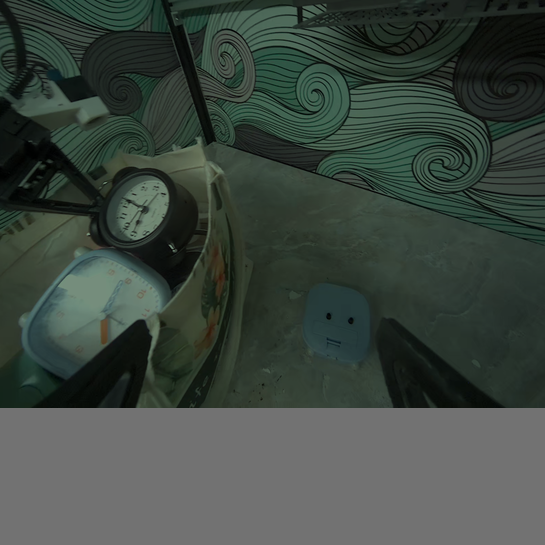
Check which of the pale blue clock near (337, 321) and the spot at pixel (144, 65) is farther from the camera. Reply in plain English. The spot at pixel (144, 65) is farther.
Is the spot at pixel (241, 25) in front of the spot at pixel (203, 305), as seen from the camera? No.
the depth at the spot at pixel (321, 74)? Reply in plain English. The depth is 51.7 cm.
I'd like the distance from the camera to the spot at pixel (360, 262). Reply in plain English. Roughly 44.0 cm from the viewpoint.
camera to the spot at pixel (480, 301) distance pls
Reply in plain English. I'd estimate 37.8 cm.
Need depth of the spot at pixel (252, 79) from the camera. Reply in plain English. Depth: 63.0 cm.
